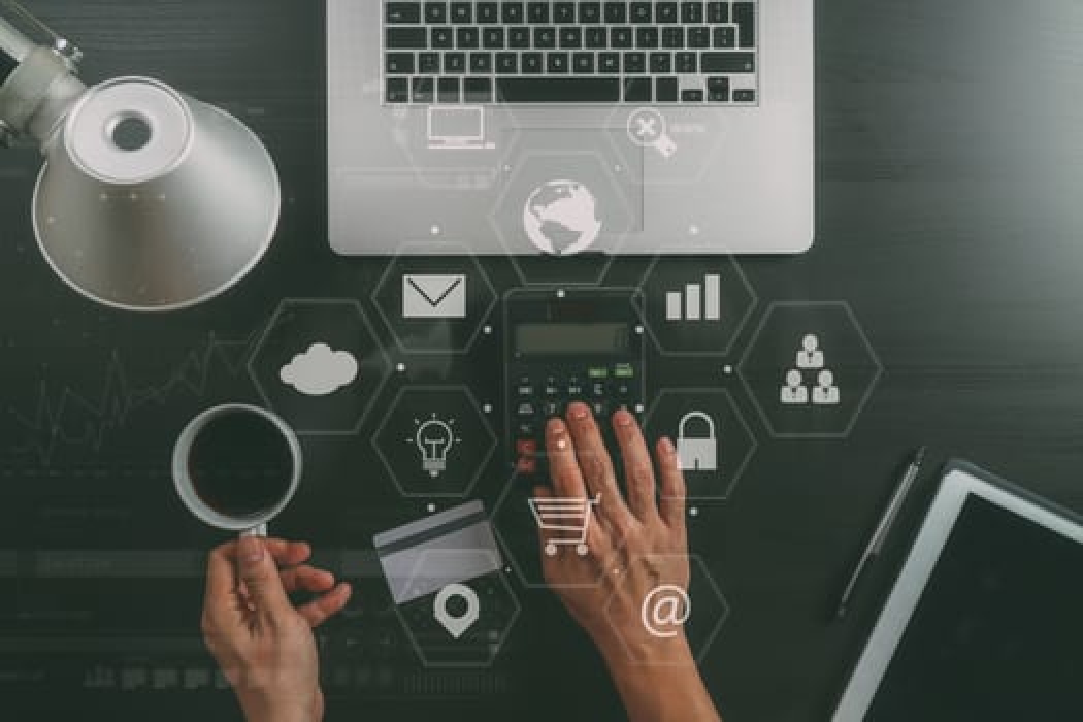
| length (the credit card seen at x=438, y=551) (cm) | 8.5 |
| camera range to the credit card seen at x=438, y=551 (cm) | 101.3 |
| estimated width of the calculator seen at x=568, y=362 (cm) | 12.1 |
